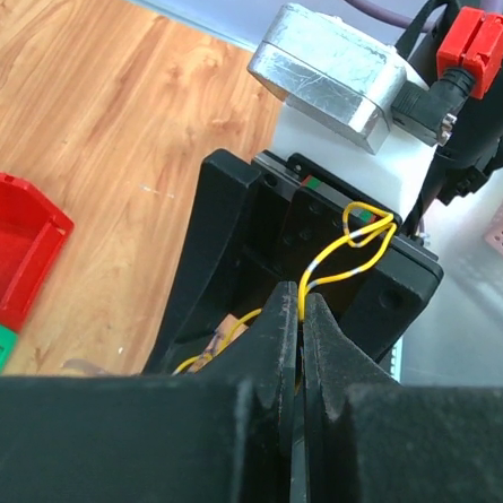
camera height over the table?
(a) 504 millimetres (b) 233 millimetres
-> (a) 504 millimetres
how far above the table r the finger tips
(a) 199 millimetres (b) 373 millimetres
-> (b) 373 millimetres
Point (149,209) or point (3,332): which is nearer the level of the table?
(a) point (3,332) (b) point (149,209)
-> (b) point (149,209)
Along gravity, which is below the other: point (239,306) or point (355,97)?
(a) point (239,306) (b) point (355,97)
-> (a) point (239,306)
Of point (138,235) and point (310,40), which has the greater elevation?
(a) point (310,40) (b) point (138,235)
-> (a) point (310,40)
